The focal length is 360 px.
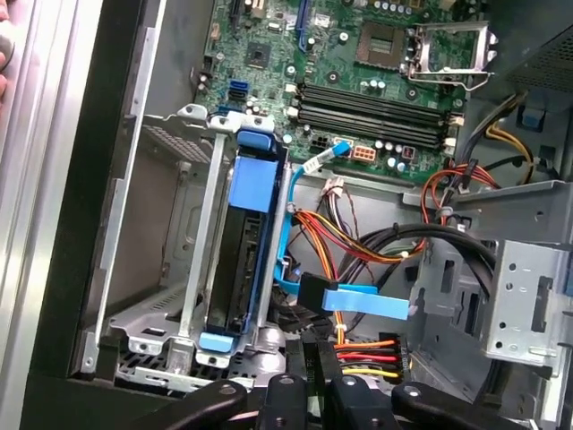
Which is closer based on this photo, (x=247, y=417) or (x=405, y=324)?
(x=247, y=417)

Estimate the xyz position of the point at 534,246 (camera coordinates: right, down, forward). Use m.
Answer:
(0.126, 0.014, 0.177)

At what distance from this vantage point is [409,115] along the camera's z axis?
0.32m

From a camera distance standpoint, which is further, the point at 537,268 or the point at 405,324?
the point at 405,324

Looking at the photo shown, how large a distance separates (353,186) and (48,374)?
0.26 m

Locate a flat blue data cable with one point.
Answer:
(292,198)

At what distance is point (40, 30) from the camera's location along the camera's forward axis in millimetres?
340

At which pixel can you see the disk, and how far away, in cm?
(240, 255), 18.5 cm

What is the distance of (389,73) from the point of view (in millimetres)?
326

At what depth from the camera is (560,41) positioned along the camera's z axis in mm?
235

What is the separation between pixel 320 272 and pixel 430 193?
12.4 centimetres

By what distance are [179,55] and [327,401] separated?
0.26m

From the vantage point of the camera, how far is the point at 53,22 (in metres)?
0.34

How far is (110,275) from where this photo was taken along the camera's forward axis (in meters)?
0.17

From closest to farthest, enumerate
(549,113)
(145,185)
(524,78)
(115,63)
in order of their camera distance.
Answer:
(115,63)
(145,185)
(524,78)
(549,113)

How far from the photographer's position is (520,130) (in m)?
0.34

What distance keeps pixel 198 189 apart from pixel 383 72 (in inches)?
8.05

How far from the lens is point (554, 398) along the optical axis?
0.18 meters

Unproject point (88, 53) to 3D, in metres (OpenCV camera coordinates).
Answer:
(-0.193, -0.162, 0.341)
